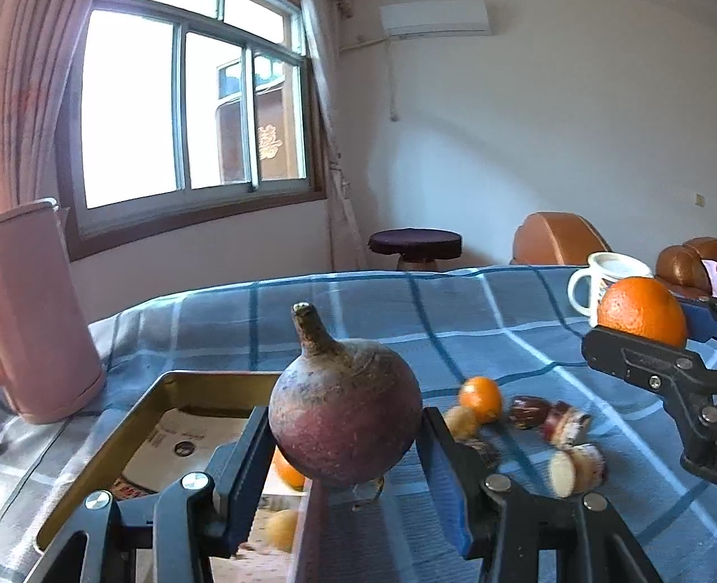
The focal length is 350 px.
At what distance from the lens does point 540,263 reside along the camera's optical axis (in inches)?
56.12

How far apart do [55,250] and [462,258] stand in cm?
258.4

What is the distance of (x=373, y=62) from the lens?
230.7 centimetres

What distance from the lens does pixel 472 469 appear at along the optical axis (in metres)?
0.079

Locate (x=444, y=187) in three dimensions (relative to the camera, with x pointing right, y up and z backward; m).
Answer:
(0.648, 0.784, -2.471)

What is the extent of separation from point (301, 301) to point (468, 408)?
10.02 inches

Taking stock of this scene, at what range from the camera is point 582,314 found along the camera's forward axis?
44.3 centimetres

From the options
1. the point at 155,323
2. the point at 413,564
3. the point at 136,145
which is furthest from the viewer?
the point at 136,145

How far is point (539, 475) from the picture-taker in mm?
194

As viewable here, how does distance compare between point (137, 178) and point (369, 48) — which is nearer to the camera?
point (137, 178)

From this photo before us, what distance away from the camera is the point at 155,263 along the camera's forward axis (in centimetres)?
116.2

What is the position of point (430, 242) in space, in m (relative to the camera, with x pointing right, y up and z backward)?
(0.447, 0.308, -2.118)

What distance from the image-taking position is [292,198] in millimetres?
2055

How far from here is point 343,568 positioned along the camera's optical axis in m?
0.142

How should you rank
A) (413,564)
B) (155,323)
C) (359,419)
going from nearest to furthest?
(359,419), (413,564), (155,323)

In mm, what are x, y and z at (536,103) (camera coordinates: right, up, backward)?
(1291, 1391, -2003)

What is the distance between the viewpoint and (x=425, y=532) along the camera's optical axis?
162 millimetres

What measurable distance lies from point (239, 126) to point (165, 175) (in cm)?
62.4

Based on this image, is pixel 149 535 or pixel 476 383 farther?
pixel 476 383

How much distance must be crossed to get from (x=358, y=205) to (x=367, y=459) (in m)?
2.754

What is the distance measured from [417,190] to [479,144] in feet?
1.960

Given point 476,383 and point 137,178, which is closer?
point 476,383

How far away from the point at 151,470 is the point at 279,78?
2458 mm
